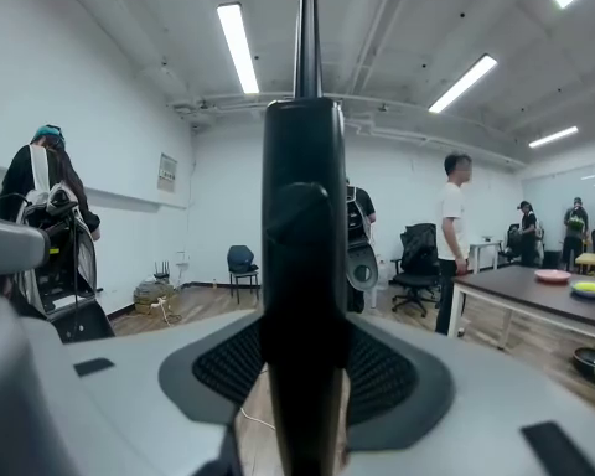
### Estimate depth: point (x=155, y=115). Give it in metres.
1.98 metres

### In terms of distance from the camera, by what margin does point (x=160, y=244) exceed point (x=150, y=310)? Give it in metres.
0.52 metres

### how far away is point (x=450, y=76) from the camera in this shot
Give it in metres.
1.78 metres

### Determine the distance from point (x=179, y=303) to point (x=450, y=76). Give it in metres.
5.47 metres

